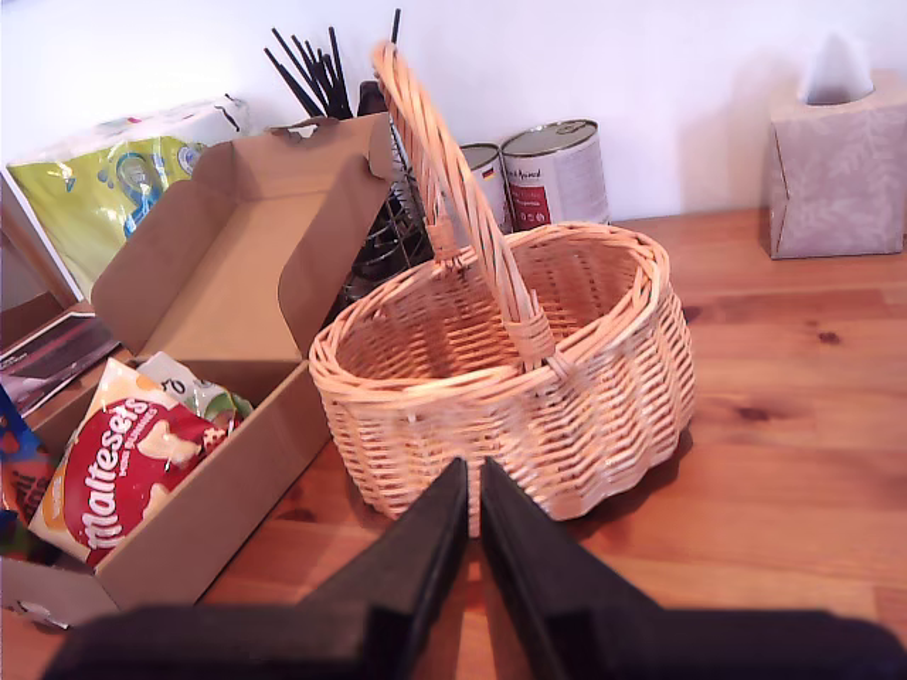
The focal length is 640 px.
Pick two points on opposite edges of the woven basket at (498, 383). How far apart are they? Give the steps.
Actual span ~ 19.7 cm
Edges: (387, 281), (691, 347)
Span in the image = sqrt((691 - 387)**2 + (347 - 281)**2) = 311 px
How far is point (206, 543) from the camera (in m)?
0.373
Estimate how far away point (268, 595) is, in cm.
37.4
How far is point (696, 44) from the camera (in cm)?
60.4
